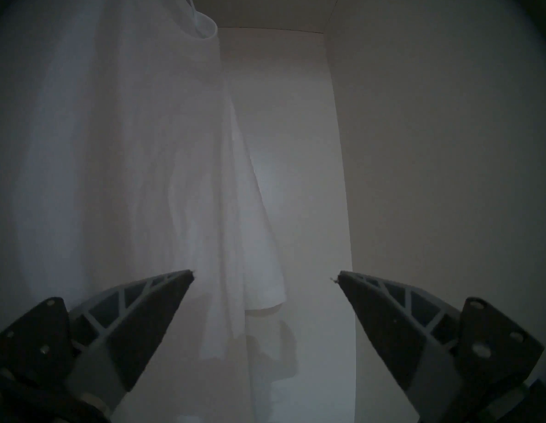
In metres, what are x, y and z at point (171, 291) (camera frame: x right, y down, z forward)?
(-0.042, 0.034, 0.090)

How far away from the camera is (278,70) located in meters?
0.376

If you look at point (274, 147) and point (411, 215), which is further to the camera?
point (274, 147)

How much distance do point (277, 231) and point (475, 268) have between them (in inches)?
9.80

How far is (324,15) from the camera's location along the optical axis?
1.201ft

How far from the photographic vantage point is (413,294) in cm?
7.5

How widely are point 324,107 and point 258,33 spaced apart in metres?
0.191

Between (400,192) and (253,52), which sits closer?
(400,192)

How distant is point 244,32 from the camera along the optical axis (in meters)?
0.377

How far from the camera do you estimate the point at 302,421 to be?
32.7 centimetres

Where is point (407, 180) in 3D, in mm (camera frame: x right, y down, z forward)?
(152, -35, 242)

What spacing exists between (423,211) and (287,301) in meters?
0.228

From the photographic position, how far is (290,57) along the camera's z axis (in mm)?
382

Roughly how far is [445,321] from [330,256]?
30.1cm

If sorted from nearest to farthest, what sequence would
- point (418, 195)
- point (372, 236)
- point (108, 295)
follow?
point (108, 295) → point (418, 195) → point (372, 236)

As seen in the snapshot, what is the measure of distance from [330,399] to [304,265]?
243 millimetres

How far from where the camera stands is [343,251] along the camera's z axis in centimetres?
36.2

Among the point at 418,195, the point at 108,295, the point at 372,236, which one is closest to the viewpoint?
the point at 108,295

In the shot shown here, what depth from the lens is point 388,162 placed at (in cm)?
27.0

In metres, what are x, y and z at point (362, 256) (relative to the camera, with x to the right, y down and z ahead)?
(0.136, 0.068, 0.336)

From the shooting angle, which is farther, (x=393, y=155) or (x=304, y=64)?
(x=304, y=64)

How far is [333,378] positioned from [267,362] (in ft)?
0.385

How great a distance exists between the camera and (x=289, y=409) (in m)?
0.326
